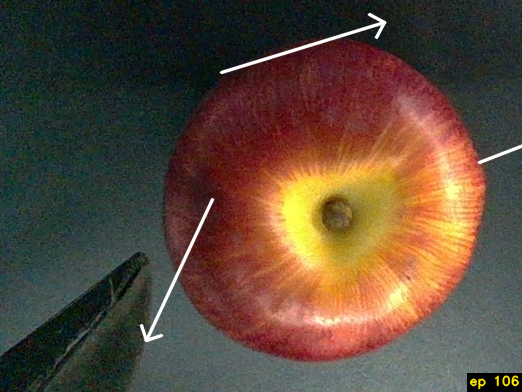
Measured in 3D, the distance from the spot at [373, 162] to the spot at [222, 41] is 0.08m.
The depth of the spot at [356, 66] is 0.10m.
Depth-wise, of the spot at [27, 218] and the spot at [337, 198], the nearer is the spot at [337, 198].
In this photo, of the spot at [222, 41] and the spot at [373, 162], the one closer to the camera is the spot at [373, 162].
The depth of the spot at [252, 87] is 0.10m.
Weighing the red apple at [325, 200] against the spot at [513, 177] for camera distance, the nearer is the red apple at [325, 200].
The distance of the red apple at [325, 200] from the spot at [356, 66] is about 0.03m.
